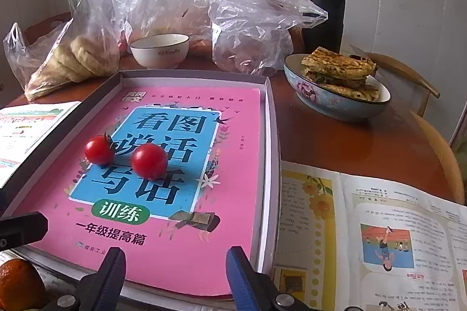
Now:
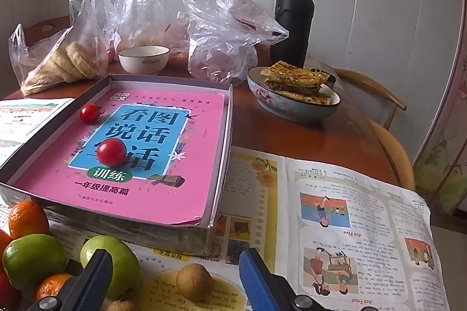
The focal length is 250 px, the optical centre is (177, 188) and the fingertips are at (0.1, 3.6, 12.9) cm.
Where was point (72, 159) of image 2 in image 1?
[73, 188]
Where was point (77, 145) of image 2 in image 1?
[80, 167]
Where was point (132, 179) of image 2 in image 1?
[149, 219]
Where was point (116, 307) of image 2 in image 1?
out of view
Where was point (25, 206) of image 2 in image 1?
[14, 268]
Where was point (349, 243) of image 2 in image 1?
[413, 289]
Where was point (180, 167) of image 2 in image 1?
[214, 198]
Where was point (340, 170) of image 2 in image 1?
[401, 188]
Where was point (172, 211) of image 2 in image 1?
[205, 271]
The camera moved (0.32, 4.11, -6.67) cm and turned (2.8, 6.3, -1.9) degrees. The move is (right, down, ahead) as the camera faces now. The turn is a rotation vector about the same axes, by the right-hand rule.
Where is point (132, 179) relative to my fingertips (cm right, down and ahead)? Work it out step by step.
In image 1: (149, 219)
Lens distortion: small
Without the rotation = (149, 219) rotated by (-2.8, -6.3, 1.9) degrees = (119, 231)
Parallax in y = 231 - 179 = 52 px
Pixels from centre = 231 - 188 = 43 px
Depth = (focal length * move down - pixels from centre * move ahead) / parallax = (250 * 4.11 - 43 * (-6.67)) / 52 = (1027.5 - (-286.81)) / 52 = 1314.31 / 52 = 25.3 cm
Right of the camera = (x - centre x) * depth / focal length = (132 - 177) * 25.3 / 250 = -4.6 cm
Down from the camera = (y - centre y) * depth / focal length = (179 - 188) * 25.3 / 250 = -0.9 cm
From the fingertips = (right, down, depth) - fingertips = (-4.6, -0.9, 25.3) - (0.1, 3.6, 12.9) = (-4.7, -4.5, 12.4) cm
Is that point where the fingertips would close? no
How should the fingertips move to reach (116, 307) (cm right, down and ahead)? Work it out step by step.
In image 1: out of view, so can't triangulate
Depth by eye ~ 14.6 cm
Right of the camera ~ -4.0 cm
Down from the camera ~ 7.8 cm
From the fingertips = (right, down, depth) - fingertips = (-4.0, 7.8, 14.6) - (0.1, 3.6, 12.9) = (-4.1, 4.2, 1.7) cm
Is that point where the fingertips would close? no
